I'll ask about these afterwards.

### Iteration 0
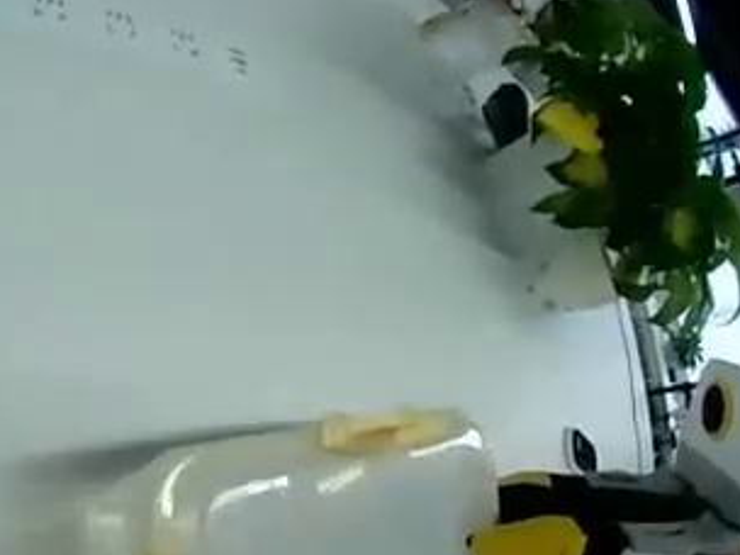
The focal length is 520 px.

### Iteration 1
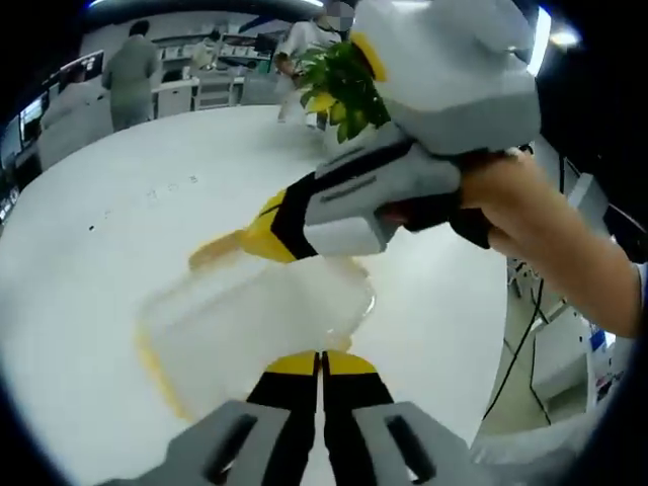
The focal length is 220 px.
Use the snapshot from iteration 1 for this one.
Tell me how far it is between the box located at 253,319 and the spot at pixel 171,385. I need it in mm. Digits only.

108

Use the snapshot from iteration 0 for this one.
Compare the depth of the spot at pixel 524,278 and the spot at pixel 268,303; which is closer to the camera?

spot at pixel 268,303

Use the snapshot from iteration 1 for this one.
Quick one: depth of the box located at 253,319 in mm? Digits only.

196

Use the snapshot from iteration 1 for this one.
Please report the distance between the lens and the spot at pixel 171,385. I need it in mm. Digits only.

125

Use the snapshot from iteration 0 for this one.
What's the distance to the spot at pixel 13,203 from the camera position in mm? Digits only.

163

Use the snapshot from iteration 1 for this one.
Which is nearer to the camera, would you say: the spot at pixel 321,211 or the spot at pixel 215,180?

spot at pixel 321,211

